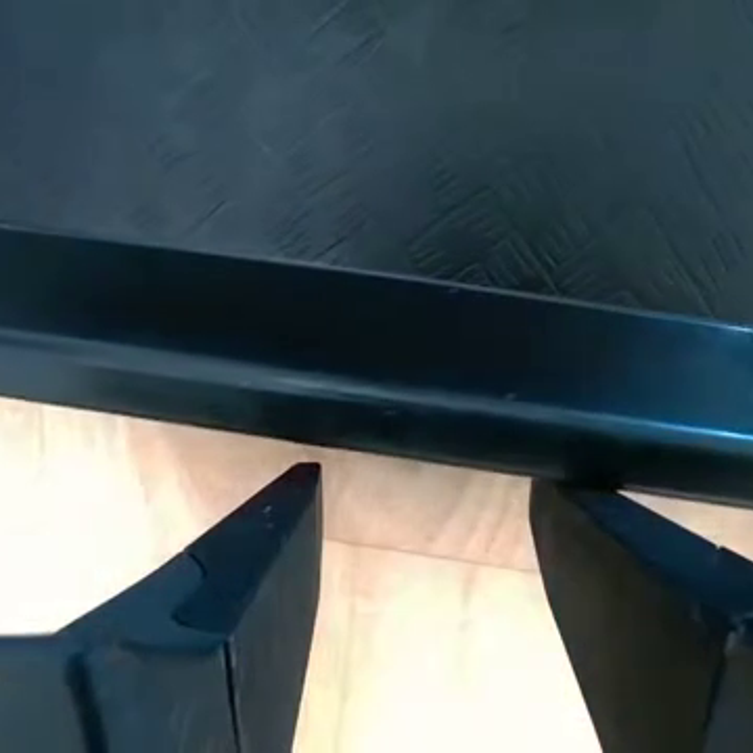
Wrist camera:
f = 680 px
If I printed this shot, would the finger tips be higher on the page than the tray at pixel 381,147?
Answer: no
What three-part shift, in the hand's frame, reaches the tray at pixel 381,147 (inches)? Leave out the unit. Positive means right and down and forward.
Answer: (-0.3, -2.1, 1.0)
